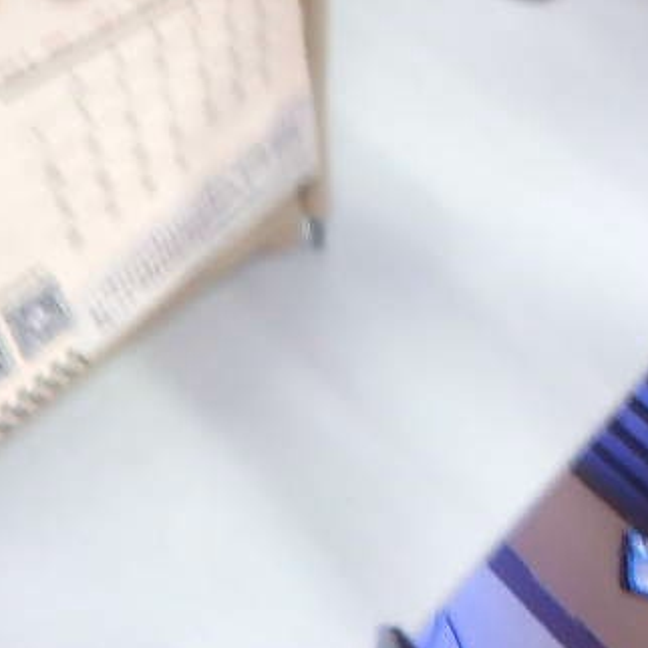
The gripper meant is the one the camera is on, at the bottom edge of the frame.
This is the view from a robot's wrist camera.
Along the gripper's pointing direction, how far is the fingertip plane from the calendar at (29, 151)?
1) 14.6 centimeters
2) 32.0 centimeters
1
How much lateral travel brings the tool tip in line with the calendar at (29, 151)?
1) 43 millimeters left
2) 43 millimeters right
1
